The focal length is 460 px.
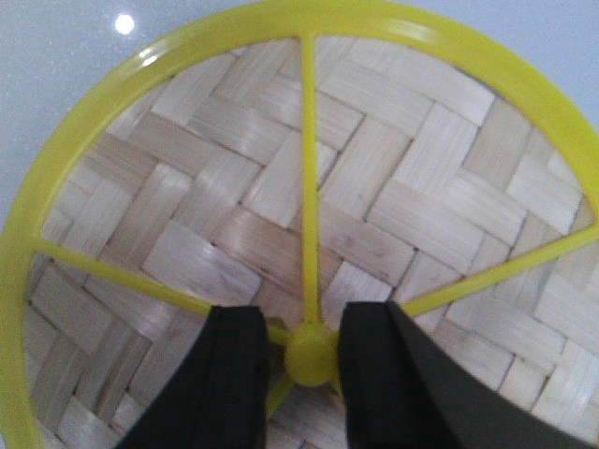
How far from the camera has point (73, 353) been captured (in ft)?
0.479

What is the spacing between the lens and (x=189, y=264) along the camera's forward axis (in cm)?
13.7

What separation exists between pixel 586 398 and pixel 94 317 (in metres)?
0.153

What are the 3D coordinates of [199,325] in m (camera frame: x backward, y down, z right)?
(-0.134, 0.032, -0.028)

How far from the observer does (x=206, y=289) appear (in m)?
0.135

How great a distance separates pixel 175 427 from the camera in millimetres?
73

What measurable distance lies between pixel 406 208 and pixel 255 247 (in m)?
0.046

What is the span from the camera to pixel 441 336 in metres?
0.133

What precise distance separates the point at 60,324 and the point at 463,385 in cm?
12.5

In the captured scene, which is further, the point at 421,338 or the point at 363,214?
the point at 363,214

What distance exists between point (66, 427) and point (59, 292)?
0.140 feet

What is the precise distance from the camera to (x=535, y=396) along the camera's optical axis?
13.8 cm

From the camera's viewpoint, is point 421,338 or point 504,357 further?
point 504,357

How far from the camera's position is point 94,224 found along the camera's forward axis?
0.147m

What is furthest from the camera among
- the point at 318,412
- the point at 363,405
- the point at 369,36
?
the point at 369,36

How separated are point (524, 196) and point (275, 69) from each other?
0.286ft

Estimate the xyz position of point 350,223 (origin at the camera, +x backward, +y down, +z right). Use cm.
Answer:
(-13.5, 0.3, 1.6)

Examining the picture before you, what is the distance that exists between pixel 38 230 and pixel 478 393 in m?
0.139

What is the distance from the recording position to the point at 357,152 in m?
0.140

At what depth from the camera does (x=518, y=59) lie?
0.150 m

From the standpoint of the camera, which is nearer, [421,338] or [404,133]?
[421,338]

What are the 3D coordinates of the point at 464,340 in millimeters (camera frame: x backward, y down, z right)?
(-134, 36, 48)

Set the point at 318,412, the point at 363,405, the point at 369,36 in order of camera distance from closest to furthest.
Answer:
1. the point at 363,405
2. the point at 318,412
3. the point at 369,36
